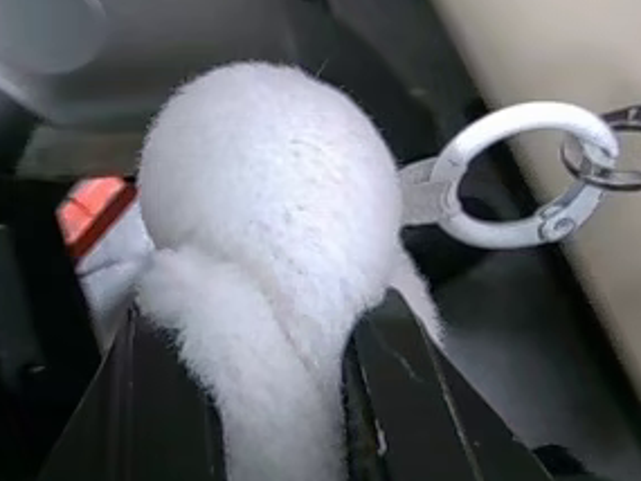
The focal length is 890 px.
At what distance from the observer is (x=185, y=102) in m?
0.090

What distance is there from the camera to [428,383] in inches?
2.86

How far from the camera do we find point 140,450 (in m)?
0.064

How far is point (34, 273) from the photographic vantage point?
0.254 metres

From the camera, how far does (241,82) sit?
89 mm

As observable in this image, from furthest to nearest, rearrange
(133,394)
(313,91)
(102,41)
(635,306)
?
(102,41) → (635,306) → (313,91) → (133,394)

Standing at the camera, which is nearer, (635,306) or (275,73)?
(275,73)

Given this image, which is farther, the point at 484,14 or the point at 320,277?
the point at 484,14

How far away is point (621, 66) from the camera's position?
149 mm

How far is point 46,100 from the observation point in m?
0.313

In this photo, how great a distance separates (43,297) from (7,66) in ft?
0.327

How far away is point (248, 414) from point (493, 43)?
10.8cm

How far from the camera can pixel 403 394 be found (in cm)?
7.1

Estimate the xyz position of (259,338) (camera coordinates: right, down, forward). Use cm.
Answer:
(-0.5, 0.8, 7.3)

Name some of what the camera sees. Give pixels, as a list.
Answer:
- white ring (509, 176)

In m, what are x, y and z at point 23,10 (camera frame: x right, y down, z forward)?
(-0.110, -0.086, 0.318)

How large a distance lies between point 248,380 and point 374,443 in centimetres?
1.1

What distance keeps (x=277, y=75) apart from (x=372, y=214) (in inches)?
0.77
